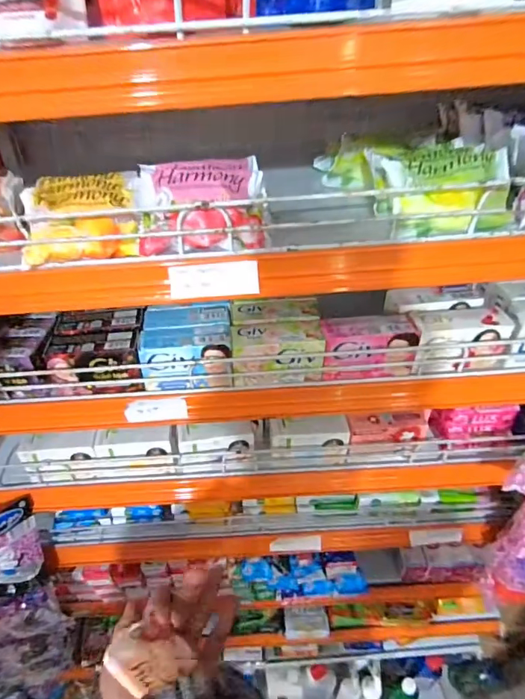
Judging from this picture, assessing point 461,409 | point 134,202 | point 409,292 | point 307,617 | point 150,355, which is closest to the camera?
point 134,202

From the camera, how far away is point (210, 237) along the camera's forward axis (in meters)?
0.356

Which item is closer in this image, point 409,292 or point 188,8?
point 188,8

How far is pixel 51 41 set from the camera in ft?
0.860

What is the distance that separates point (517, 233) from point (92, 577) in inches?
29.25

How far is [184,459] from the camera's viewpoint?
533mm

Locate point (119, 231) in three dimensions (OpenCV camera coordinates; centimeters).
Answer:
(-12.0, -9.7, 35.1)

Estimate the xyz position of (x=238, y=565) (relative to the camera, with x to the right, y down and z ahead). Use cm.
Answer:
(-4.3, 35.4, 69.8)

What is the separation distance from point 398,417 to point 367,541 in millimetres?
231

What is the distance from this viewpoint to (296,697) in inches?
41.71

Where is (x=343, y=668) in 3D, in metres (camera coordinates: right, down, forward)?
(0.195, 0.792, 1.081)

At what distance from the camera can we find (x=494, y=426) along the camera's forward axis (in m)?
0.561

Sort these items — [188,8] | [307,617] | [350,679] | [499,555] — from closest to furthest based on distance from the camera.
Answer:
[188,8] → [499,555] → [307,617] → [350,679]

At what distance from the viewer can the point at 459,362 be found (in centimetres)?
47.0

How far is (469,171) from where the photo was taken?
0.385 metres

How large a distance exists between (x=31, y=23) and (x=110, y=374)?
0.926ft

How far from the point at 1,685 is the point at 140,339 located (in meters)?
0.745

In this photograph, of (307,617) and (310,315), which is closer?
(310,315)

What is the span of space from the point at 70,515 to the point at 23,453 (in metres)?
0.175

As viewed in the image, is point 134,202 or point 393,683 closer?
point 134,202

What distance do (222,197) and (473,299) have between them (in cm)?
29.7

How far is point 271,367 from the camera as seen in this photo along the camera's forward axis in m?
0.444

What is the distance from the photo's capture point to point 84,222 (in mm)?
340
